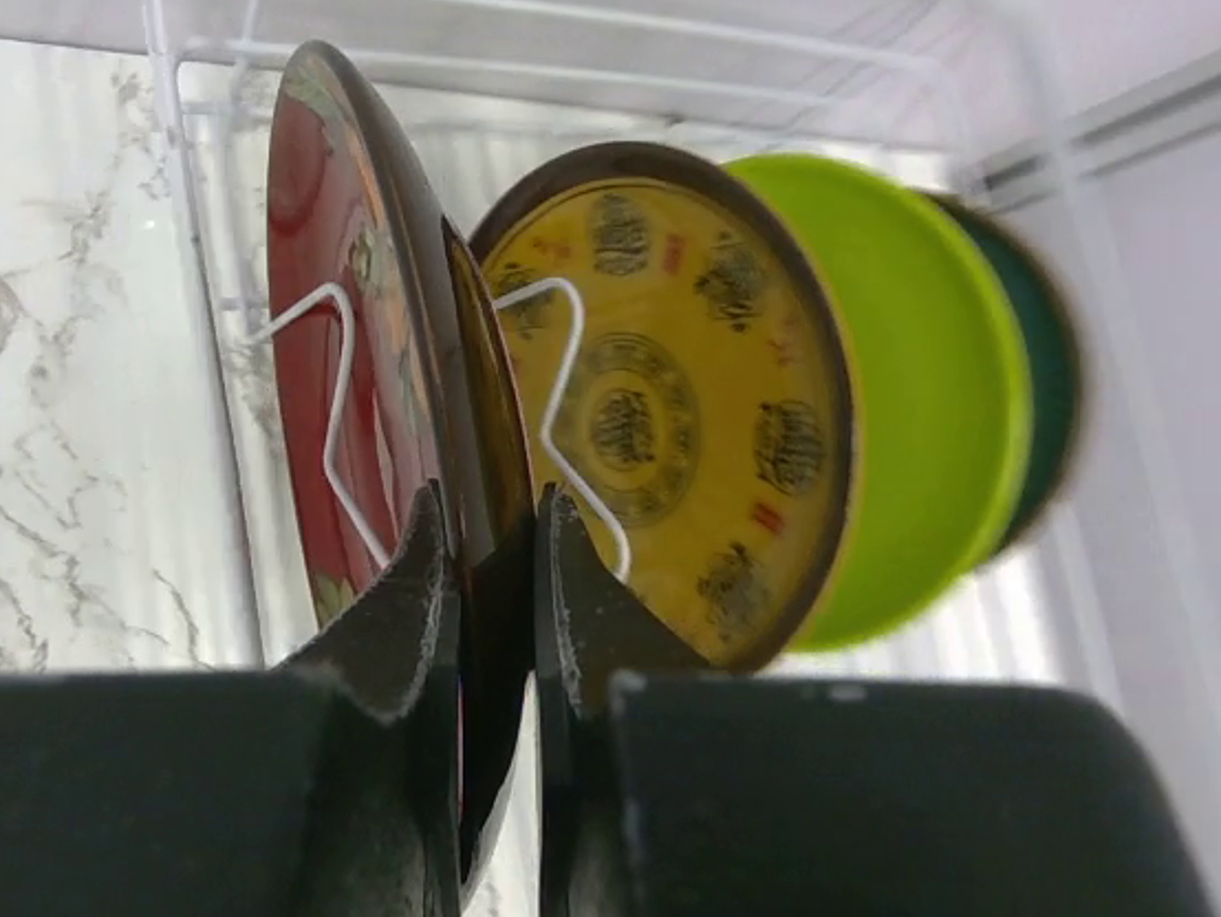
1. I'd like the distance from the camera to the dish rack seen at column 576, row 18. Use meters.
0.284 m.
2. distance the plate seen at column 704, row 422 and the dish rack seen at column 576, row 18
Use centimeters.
Roughly 14.8 cm in a straight line.
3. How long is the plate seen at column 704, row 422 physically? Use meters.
That's around 0.128 m.
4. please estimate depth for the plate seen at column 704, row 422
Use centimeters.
The camera is 22.1 cm from the plate seen at column 704, row 422.
